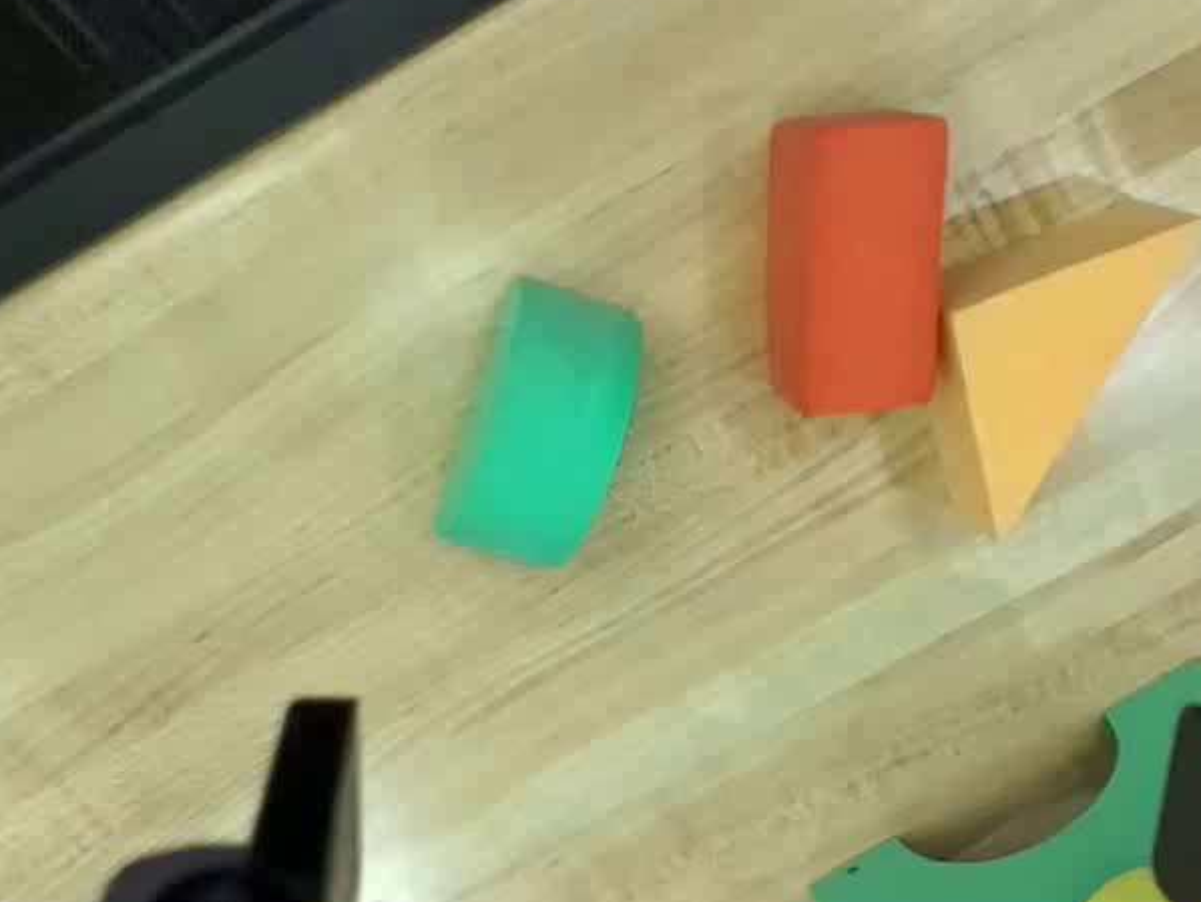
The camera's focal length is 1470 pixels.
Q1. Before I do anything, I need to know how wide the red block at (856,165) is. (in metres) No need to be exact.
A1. 0.05 metres or so.

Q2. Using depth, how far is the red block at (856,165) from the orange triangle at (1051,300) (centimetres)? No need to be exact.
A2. My estimate is 7 centimetres.

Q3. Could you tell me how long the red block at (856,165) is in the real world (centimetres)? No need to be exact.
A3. Around 8 centimetres, longest side.

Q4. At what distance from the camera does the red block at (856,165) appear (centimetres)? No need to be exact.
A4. Estimated at 38 centimetres.

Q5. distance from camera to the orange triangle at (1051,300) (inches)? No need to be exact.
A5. I'd estimate 16 inches.

